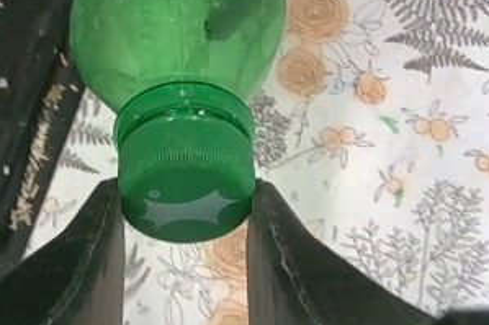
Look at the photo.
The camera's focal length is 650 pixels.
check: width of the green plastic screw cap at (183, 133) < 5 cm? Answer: Yes.
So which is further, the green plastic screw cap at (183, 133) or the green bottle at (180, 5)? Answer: The green bottle, I'd say.
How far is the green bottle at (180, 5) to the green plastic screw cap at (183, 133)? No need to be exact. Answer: 4 cm
